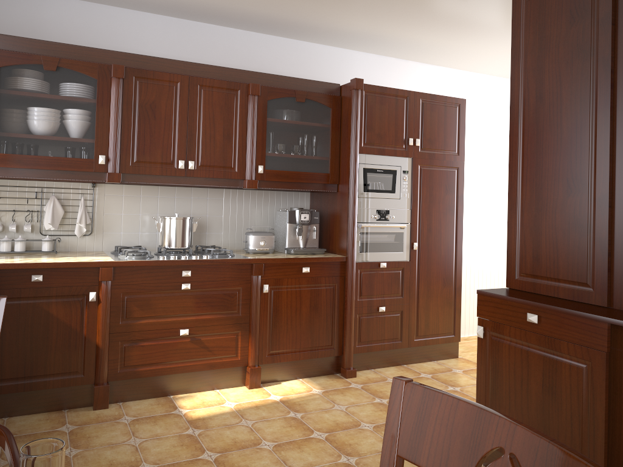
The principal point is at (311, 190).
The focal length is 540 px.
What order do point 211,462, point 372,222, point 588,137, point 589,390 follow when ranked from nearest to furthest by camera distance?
point 589,390 → point 588,137 → point 211,462 → point 372,222

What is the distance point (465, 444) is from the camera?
1.98 feet

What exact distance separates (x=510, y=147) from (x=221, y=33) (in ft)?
7.63

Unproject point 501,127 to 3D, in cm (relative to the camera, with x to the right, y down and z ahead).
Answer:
(183, -60, 518)

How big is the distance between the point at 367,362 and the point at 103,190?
216 centimetres

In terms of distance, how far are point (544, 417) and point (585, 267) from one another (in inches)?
23.9

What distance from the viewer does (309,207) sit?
4.23 meters

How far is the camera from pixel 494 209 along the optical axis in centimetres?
513

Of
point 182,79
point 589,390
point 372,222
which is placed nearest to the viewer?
point 589,390

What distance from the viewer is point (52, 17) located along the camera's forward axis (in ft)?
11.2

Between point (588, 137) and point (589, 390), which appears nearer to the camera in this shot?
point (589, 390)

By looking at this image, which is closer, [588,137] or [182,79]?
[588,137]

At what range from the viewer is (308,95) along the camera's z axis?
12.2ft

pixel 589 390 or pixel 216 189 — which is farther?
pixel 216 189

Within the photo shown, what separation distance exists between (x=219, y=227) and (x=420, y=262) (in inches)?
59.4

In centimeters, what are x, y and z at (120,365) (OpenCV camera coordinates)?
(-108, 99, 304)

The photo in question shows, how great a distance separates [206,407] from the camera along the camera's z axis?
119 inches

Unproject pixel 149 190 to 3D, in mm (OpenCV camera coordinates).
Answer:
(-1111, -3, 3684)

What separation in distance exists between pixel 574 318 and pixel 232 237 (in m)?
2.50

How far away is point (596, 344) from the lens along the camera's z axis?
1917 millimetres

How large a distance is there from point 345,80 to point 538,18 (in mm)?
2128

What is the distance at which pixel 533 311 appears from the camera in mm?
2166

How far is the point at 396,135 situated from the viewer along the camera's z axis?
3.92 metres
